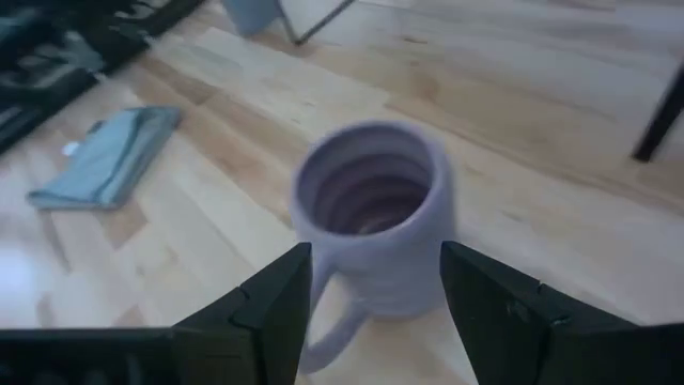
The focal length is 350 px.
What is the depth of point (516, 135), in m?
0.287
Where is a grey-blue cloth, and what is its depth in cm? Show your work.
Location: (120, 148)
Edge pixels: (66, 208), (164, 107)
Span in the image = sqrt((164 - 66)^2 + (208 - 107)^2) = 141 px
Real span: about 16.6 cm
Depth = focal length * real span / span in the image = 350 * 16.6 / 141 = 41.2 cm
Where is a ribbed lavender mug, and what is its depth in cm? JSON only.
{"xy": [371, 202], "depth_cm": 22.8}
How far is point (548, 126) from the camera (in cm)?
28.3
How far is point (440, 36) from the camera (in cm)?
39.2
